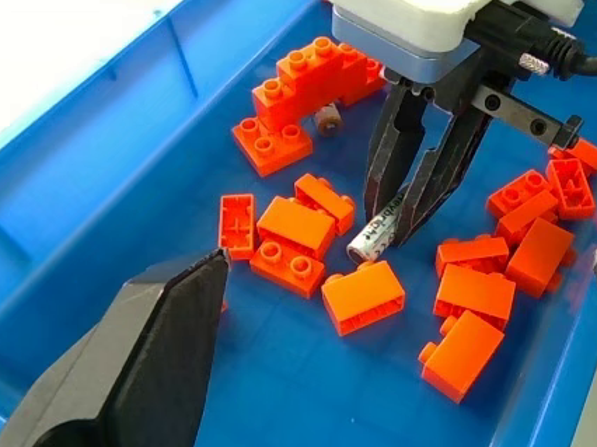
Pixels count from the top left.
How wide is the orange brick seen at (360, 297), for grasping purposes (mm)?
31 mm
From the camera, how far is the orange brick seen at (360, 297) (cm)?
21.8 cm
